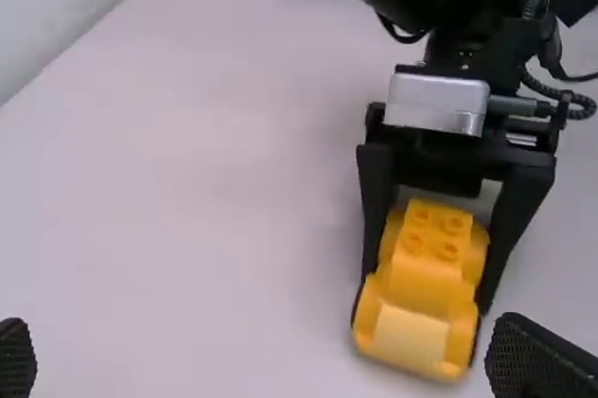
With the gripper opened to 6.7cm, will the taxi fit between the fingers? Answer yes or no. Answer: Yes
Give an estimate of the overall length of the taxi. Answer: I make the taxi about 9.0cm.
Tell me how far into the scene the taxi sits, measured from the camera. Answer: Looks like 23.0cm.
